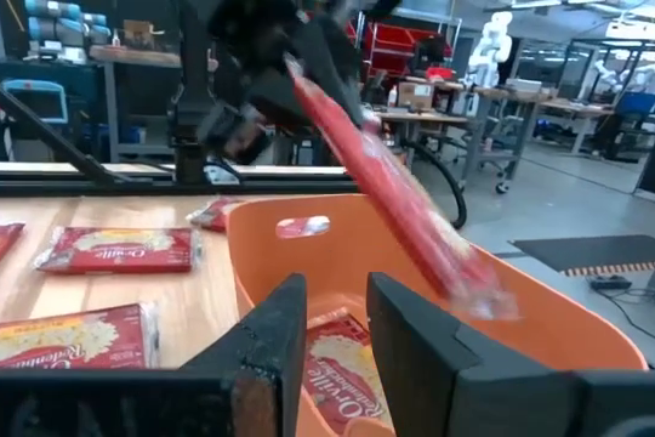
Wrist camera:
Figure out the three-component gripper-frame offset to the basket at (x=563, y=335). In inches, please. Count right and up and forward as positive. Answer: 6.2, -3.9, 4.3
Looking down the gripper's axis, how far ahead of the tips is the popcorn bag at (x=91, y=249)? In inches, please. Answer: 12.4
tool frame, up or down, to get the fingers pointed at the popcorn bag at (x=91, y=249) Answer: down
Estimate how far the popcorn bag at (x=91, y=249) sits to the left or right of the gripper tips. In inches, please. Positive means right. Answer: -9.8
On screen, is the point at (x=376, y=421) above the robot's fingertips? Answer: no
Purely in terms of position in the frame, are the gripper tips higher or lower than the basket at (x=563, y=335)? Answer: higher
